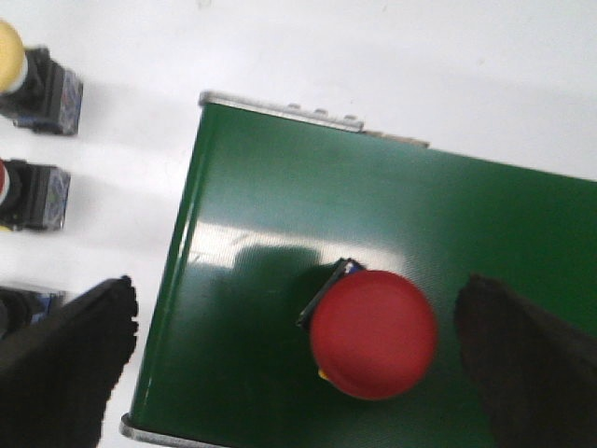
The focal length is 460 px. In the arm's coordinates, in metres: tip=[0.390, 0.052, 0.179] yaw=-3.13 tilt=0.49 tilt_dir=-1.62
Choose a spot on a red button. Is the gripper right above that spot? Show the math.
Red button: pixel (374, 327)
Where the gripper would land: (285, 303)
Error right in the picture ~ 0.026 m
Error up in the picture ~ 0.000 m
Picture right, in the arm's axes = (cos(yaw), sin(yaw)) = (cos(-3.13), sin(-3.13)) = (-1.000, -0.012)
Picture up, in the arm's axes = (-sin(yaw), cos(yaw)) = (0.012, -1.000)
Move = error right * picture right + error up * picture up = 0.026 * (-1.000, -0.012) + 0.000 * (0.012, -1.000) = (-0.026, 0.000) m
Target = tip + move = (0.390, 0.052) + (-0.026, 0.000) = (0.364, 0.052) m
Distance to move = sqrt((-0.026)**2 + 0.000**2) = 0.026 m
Lined up (within 0.02 m)? 0.026 >= 0.02, so no
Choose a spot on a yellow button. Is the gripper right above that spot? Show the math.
Yellow button: pixel (11, 44)
Where the gripper would land: (285, 303)
Error right in the picture ~ -0.128 m
Error up in the picture ~ 0.113 m
Picture right, in the arm's axes = (cos(yaw), sin(yaw)) = (cos(-3.13), sin(-3.13)) = (-1.000, -0.012)
Picture up, in the arm's axes = (-sin(yaw), cos(yaw)) = (0.012, -1.000)
Move = error right * picture right + error up * picture up = -0.128 * (-1.000, -0.012) + 0.113 * (0.012, -1.000) = (0.129, -0.111) m
Target = tip + move = (0.390, 0.052) + (0.129, -0.111) = (0.519, -0.059) m
Distance to move = sqrt(0.129**2 + (-0.111)**2) = 0.170 m
Lined up (within 0.02 m)? 0.170 >= 0.02, so no
